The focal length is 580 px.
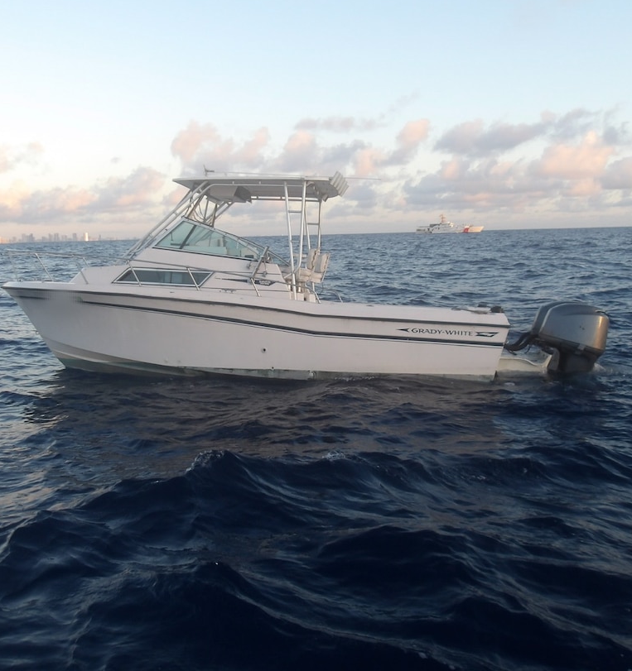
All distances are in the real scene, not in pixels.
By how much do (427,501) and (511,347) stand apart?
503 centimetres

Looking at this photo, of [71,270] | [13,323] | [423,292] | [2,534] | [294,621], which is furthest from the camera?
[71,270]

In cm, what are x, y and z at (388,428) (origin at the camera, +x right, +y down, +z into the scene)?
(86, 110, 689)

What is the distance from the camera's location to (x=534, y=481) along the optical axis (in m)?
5.53

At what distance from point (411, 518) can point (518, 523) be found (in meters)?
0.85

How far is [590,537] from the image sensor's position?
4.45 m

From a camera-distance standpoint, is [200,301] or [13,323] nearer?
[200,301]

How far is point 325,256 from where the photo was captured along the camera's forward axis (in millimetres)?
9296

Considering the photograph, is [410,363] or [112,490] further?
[410,363]

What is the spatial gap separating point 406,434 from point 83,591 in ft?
12.8

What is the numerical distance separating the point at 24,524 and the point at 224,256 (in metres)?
5.09

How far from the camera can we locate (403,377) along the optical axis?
877 centimetres

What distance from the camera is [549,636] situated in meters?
3.33

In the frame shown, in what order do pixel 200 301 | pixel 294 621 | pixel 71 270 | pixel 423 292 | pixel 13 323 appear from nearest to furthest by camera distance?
1. pixel 294 621
2. pixel 200 301
3. pixel 13 323
4. pixel 423 292
5. pixel 71 270

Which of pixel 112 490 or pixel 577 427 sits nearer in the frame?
pixel 112 490

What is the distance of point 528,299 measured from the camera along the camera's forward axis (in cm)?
1606

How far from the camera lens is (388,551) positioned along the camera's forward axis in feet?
13.9

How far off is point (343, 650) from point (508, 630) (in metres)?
0.99

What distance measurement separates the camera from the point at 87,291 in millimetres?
8234

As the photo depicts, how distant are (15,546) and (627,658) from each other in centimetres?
410

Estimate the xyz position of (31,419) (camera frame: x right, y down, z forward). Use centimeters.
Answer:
(-351, 103, 720)

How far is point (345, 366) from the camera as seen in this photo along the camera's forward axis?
8.68 meters

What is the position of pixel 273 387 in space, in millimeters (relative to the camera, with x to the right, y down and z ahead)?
(-608, 751, 8422)
